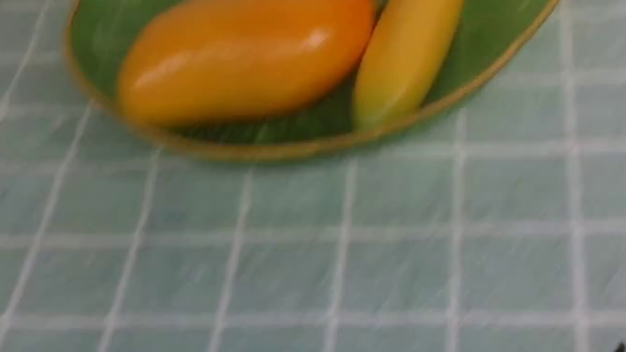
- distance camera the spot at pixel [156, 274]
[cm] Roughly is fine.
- 37 cm
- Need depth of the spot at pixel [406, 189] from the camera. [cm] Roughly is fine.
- 38 cm
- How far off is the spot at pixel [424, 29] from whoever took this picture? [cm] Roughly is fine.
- 39 cm
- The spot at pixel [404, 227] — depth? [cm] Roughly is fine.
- 36 cm
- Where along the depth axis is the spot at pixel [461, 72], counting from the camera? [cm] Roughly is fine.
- 38 cm
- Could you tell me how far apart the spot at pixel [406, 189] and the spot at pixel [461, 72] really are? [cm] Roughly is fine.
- 6 cm
